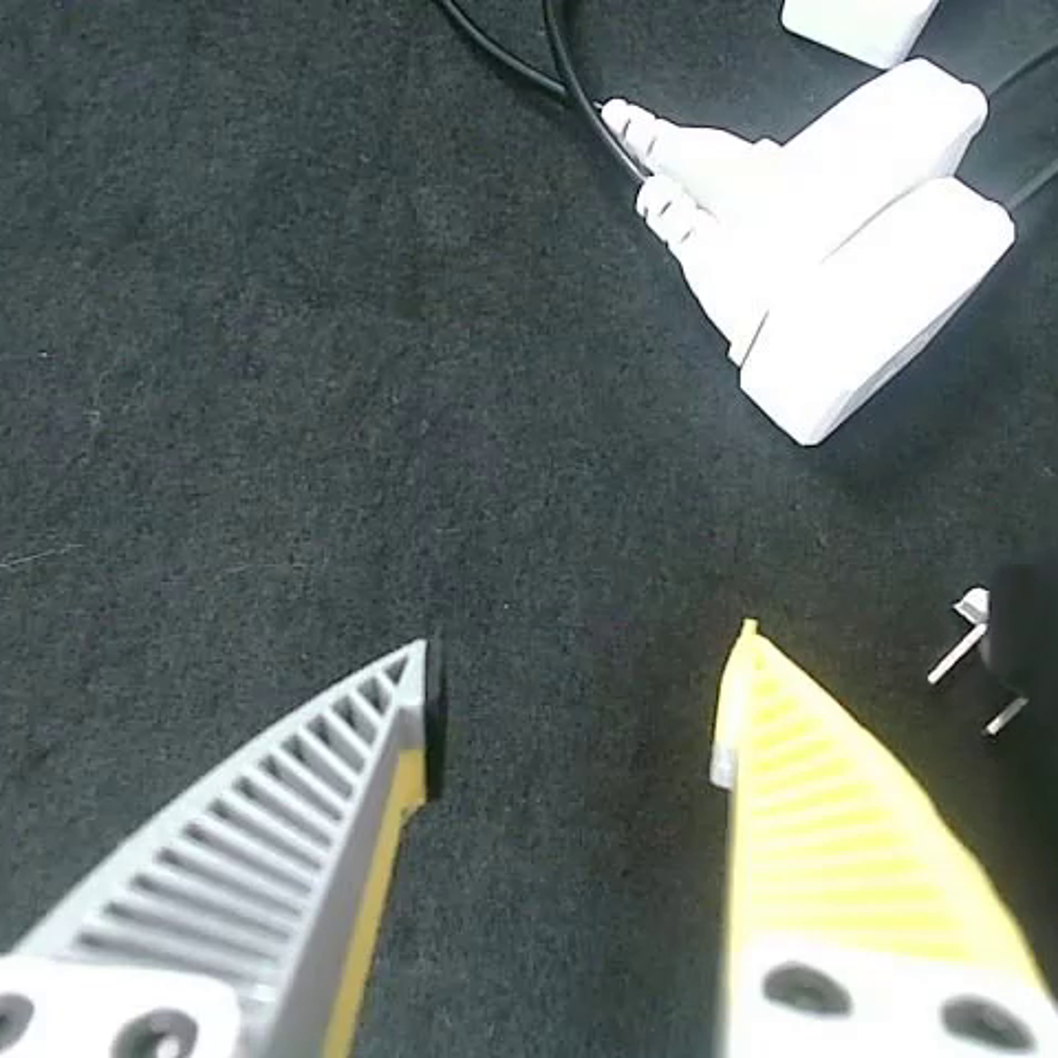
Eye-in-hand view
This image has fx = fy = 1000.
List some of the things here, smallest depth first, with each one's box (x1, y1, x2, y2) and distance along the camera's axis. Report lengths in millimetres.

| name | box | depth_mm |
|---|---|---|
| white power adapter | [741, 179, 1016, 445] | 175 |
| white power plug | [604, 60, 1014, 445] | 185 |
| black cable | [434, 0, 569, 104] | 229 |

